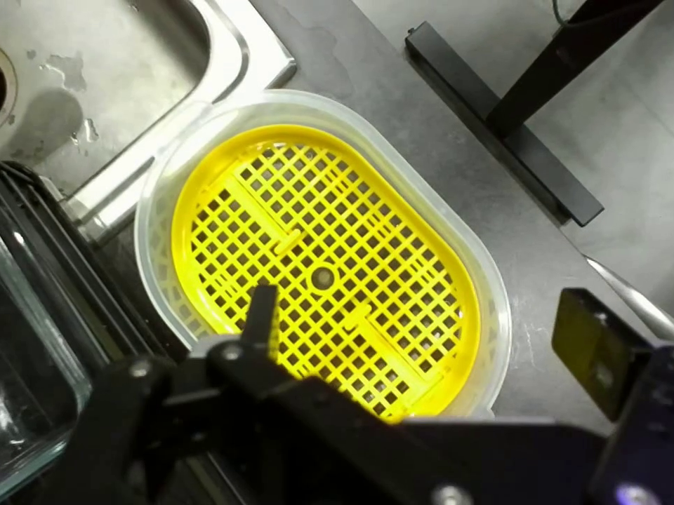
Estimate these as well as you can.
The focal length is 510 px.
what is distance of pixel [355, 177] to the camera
About 36.7 centimetres.

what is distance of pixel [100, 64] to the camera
About 52.7 centimetres.

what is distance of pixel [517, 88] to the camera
About 97.6 centimetres.

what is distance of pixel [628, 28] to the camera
About 64.4 centimetres.

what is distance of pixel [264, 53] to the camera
About 38.6 centimetres.

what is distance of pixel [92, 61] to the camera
About 52.7 centimetres.

